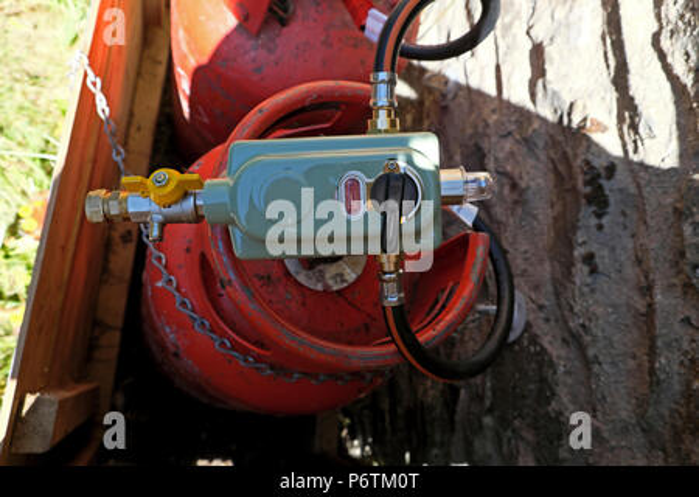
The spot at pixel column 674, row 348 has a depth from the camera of 76 cm.
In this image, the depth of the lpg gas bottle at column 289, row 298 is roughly 76 cm.
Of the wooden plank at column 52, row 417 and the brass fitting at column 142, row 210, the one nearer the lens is the brass fitting.
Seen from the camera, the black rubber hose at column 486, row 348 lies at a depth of 76 cm.
